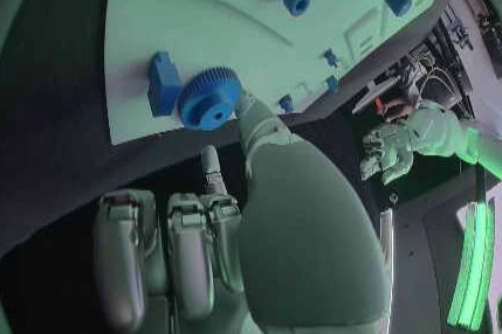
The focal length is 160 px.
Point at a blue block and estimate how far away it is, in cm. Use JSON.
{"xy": [164, 84], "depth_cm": 6.6}
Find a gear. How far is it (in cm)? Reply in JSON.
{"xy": [208, 97], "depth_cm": 11.5}
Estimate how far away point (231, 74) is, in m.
0.118
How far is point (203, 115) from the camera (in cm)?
11.7
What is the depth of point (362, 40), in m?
0.162
